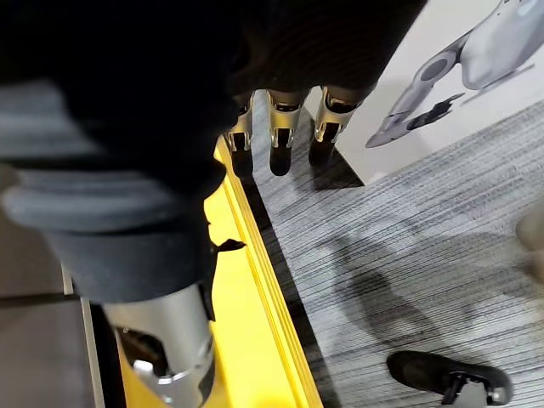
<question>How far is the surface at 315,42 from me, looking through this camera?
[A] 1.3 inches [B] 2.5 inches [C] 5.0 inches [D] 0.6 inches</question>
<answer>B</answer>
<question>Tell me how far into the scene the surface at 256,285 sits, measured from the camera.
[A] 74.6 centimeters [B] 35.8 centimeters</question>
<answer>B</answer>
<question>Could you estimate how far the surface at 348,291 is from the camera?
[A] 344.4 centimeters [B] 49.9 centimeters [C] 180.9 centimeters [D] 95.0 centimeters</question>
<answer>B</answer>
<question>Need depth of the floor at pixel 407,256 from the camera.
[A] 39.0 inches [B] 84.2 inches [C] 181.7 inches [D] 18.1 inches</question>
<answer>D</answer>
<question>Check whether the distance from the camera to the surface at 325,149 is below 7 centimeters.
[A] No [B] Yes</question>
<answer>A</answer>
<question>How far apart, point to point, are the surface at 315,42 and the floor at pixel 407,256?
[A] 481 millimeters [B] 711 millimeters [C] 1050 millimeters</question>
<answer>A</answer>
